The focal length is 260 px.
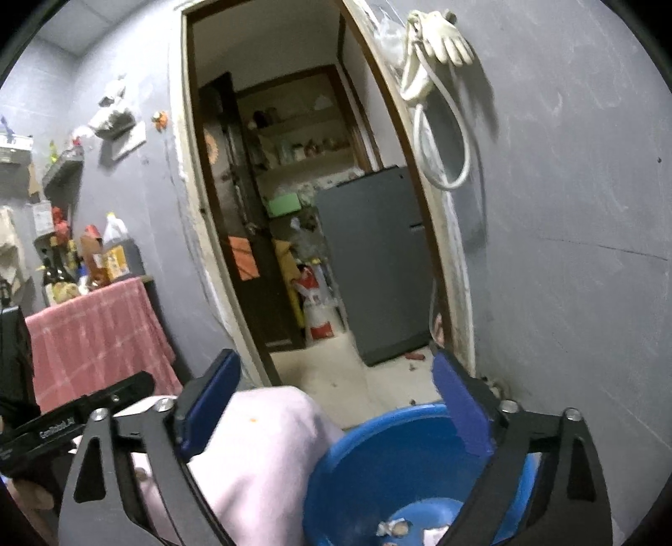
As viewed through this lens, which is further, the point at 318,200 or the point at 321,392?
the point at 321,392

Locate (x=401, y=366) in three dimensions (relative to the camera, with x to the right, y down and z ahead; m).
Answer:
(0.321, 0.405, 1.149)

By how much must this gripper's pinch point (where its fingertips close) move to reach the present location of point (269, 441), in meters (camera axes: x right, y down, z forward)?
(-0.071, 0.139, 0.107)

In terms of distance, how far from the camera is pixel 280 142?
1.828m

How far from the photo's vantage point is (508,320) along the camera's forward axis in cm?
66.5

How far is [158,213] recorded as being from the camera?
0.674m

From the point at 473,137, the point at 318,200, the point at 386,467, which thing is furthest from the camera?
the point at 318,200

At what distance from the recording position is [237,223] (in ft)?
4.935

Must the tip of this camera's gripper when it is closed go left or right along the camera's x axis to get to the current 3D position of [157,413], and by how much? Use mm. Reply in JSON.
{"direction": "left", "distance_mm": 59}

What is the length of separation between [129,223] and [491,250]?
3.900 ft

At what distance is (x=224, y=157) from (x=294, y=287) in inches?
38.66

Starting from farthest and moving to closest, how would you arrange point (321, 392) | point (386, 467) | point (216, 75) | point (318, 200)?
1. point (216, 75)
2. point (321, 392)
3. point (318, 200)
4. point (386, 467)

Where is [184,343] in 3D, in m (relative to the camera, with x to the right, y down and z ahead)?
(-0.506, 0.215, 0.753)

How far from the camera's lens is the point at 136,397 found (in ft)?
0.398

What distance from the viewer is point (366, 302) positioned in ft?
3.718

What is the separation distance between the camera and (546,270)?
452mm

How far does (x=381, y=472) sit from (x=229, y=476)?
0.252 metres

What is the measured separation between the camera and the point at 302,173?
6.198 feet

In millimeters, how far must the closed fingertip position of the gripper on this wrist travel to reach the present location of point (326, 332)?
1587

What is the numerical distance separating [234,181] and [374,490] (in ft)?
5.399

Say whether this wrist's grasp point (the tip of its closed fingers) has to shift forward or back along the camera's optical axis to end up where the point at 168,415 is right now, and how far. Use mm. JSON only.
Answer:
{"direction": "back", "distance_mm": 66}

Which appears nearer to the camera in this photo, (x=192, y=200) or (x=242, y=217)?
(x=192, y=200)

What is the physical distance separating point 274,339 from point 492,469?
169.5 cm

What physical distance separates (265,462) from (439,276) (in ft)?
2.568

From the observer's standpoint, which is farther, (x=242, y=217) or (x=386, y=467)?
(x=242, y=217)

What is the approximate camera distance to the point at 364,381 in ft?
3.685

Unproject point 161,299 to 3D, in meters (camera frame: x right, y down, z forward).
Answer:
(-0.573, 0.064, 0.721)
